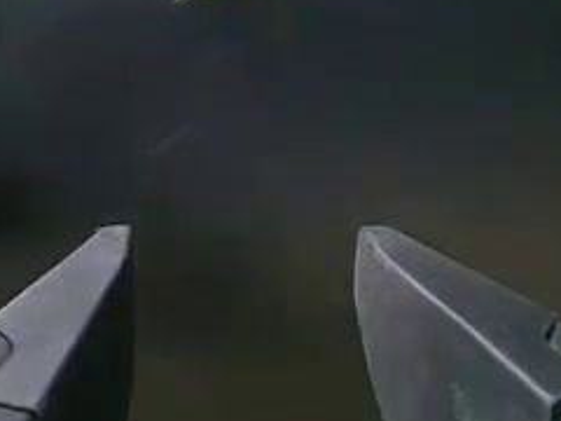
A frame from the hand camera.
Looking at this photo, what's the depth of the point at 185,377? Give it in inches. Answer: Roughly 13 inches from the viewpoint.
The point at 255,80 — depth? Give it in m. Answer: The depth is 0.32 meters.
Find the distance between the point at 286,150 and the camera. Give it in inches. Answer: It's 12 inches away.
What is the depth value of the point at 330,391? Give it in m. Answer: About 0.29 meters.
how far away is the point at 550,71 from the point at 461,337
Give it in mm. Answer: Straight line: 182 millimeters.
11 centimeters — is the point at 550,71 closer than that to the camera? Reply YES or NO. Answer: NO
